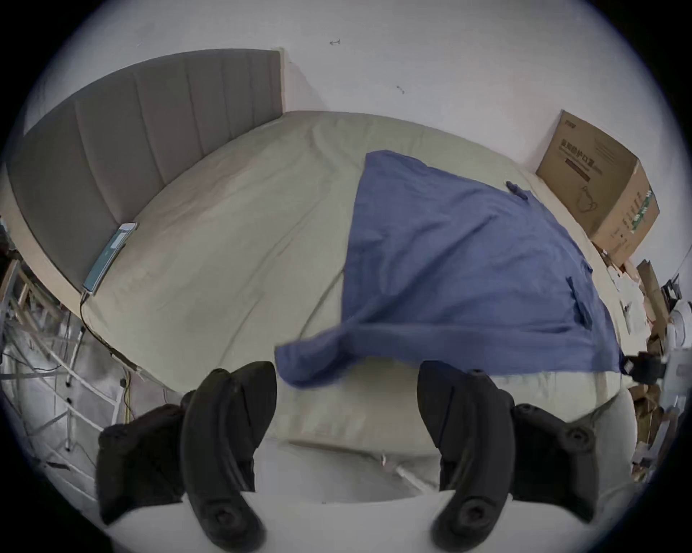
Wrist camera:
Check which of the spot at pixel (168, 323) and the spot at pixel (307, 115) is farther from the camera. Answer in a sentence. Given the spot at pixel (168, 323) and the spot at pixel (307, 115), the farther one from the lens is the spot at pixel (307, 115).
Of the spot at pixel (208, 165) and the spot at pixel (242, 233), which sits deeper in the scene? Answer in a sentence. Of the spot at pixel (208, 165) and the spot at pixel (242, 233), the more remote from the camera is the spot at pixel (208, 165).
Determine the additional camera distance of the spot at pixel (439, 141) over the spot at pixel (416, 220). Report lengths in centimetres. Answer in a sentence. With the spot at pixel (416, 220) set to zero depth, the spot at pixel (439, 141) sits at 33.7 cm.
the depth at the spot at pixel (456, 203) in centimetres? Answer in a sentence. The distance from the camera to the spot at pixel (456, 203) is 33.3 cm.
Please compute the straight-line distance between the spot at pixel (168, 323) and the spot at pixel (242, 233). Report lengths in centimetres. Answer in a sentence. The spot at pixel (168, 323) and the spot at pixel (242, 233) sit about 14.8 cm from each other.
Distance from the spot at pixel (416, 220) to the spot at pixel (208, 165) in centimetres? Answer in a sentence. The 3D distance between the spot at pixel (208, 165) and the spot at pixel (416, 220) comes to 50.5 cm.
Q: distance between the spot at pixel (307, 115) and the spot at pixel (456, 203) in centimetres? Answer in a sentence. The spot at pixel (307, 115) and the spot at pixel (456, 203) are 80.4 cm apart.
